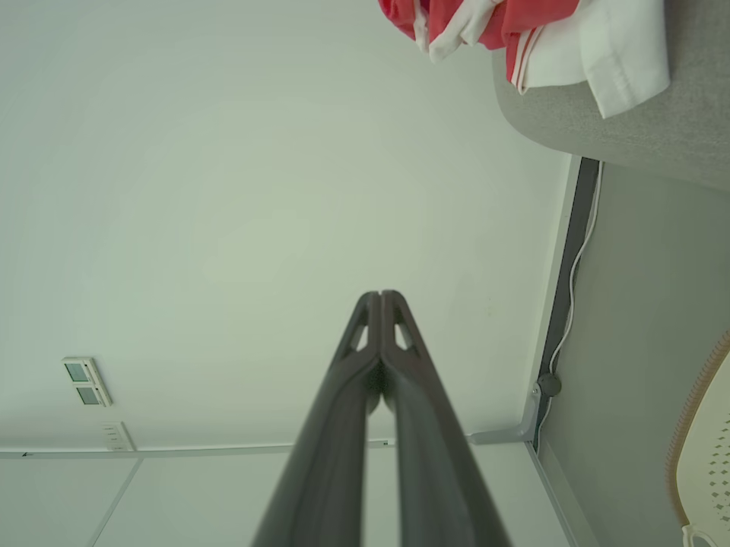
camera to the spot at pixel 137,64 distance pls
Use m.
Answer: 0.616 meters
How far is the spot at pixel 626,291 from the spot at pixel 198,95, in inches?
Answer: 32.5 inches
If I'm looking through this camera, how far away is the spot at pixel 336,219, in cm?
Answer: 80.6 centimeters
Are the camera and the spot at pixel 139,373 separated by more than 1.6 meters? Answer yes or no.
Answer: no
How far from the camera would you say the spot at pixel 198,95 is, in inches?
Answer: 25.8 inches
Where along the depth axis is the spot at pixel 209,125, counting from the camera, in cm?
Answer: 68.4 centimeters
